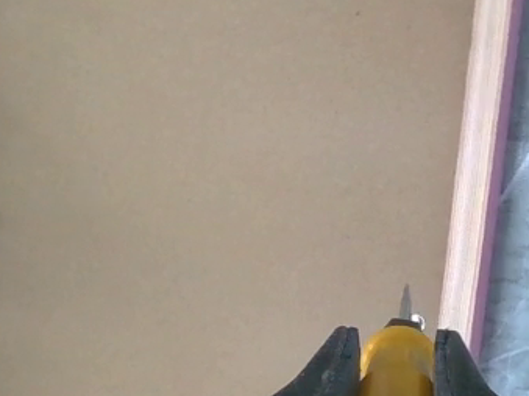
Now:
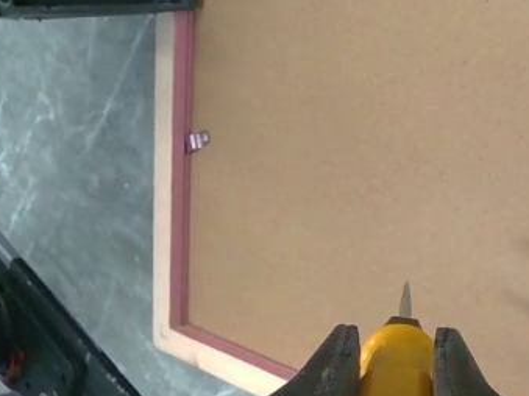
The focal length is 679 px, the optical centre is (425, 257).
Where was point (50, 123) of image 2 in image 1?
out of view
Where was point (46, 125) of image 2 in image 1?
out of view
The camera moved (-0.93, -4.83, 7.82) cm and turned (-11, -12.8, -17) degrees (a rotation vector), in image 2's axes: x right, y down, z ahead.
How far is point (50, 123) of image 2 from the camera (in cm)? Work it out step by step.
Match in image 1: out of view, so can't triangulate
Estimated depth: about 44.8 cm
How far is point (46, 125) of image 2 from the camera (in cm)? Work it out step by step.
Match in image 1: out of view, so can't triangulate
Estimated depth: about 45.3 cm
